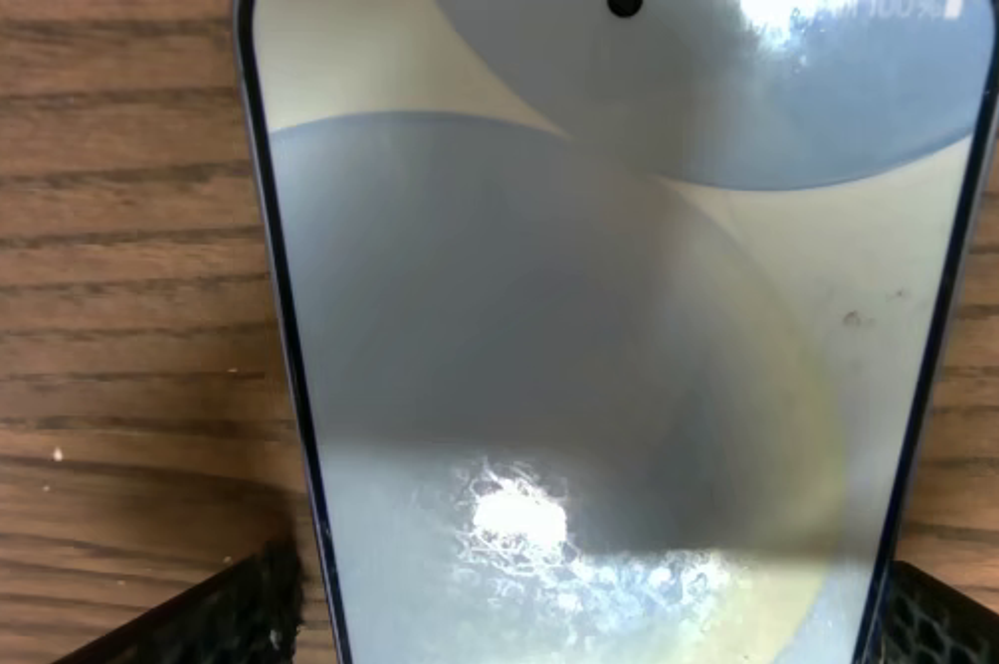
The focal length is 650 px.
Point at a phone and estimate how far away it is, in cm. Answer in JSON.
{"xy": [619, 199], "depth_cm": 7.4}
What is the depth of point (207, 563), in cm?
9.6
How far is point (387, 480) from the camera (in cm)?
8.8
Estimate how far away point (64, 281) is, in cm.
7.9
